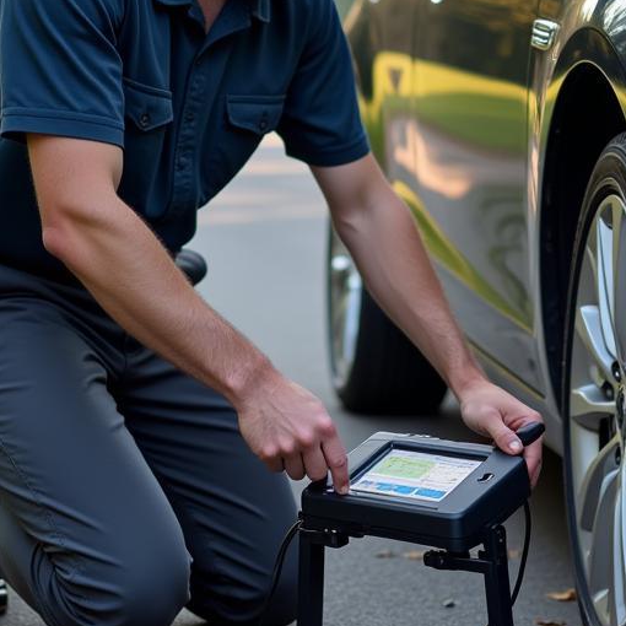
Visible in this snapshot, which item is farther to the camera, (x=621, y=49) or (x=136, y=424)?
(x=136, y=424)

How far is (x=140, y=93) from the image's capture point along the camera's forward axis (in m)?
3.46

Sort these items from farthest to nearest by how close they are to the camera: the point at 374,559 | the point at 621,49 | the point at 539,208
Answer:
the point at 374,559 → the point at 539,208 → the point at 621,49

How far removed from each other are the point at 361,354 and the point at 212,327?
2.38 m

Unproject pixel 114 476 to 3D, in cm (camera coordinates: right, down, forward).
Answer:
(-34, 28, 356)

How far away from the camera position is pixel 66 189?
323 centimetres

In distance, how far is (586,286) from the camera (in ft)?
11.1

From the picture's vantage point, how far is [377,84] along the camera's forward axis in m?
5.11

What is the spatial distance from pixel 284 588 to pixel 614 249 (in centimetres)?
98

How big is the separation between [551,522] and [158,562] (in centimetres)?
135

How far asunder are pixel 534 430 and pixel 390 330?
2.19 meters

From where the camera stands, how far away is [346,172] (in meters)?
3.90

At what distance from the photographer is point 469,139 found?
4.14m

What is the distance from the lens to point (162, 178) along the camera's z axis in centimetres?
364

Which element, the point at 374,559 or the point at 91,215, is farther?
the point at 374,559

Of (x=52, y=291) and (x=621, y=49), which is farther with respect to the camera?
(x=52, y=291)

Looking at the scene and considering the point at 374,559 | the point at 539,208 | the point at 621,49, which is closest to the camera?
the point at 621,49

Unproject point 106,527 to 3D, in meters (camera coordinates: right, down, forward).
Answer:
(-0.35, 0.37, 3.50)

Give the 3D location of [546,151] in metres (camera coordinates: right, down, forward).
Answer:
(0.41, -0.28, 3.51)

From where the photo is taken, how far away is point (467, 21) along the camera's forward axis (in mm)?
4178

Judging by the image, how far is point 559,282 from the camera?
364 cm

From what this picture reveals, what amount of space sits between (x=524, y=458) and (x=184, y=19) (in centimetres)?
99

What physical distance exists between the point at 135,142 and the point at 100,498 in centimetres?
62
